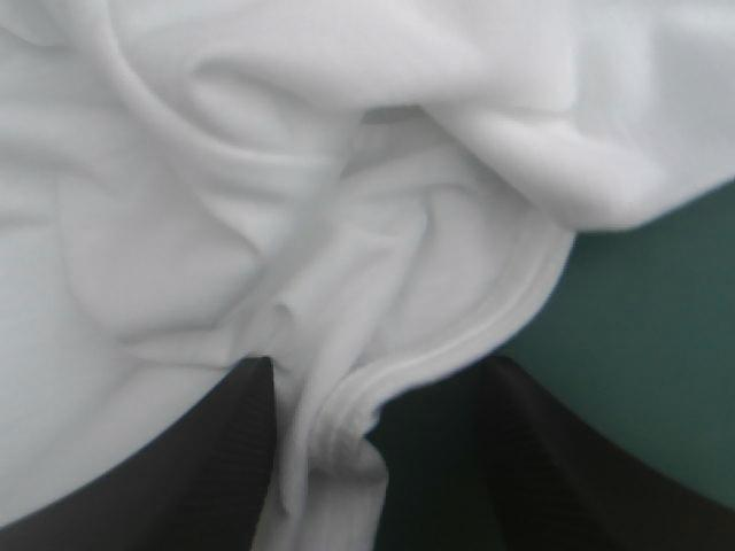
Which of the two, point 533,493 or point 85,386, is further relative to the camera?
point 85,386

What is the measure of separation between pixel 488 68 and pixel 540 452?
0.067m

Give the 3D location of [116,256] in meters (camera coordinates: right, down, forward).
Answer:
(-0.057, 0.002, 0.130)

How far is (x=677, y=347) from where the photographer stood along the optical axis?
0.126 meters

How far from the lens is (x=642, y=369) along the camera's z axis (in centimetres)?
12.7

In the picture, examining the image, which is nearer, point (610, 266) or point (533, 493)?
point (533, 493)

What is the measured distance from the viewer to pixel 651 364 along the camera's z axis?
0.127 meters

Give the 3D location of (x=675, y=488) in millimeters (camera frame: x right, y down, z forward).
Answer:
(39, 30, 72)

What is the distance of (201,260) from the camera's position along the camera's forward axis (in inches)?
4.85

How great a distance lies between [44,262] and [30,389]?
0.030 m

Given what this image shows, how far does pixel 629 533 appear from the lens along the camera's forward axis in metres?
0.061

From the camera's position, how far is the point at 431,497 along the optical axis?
0.126m

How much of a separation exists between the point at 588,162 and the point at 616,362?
0.157 feet

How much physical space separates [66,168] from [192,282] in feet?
0.141

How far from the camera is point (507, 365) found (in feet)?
0.364

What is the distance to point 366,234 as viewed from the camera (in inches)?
4.67

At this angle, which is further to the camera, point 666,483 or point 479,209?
point 479,209

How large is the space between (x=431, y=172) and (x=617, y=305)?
53 mm

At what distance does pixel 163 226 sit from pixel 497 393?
0.080m

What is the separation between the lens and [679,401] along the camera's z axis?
12.5cm

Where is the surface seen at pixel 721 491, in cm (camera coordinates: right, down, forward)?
(7.5, 5.1, 12.1)
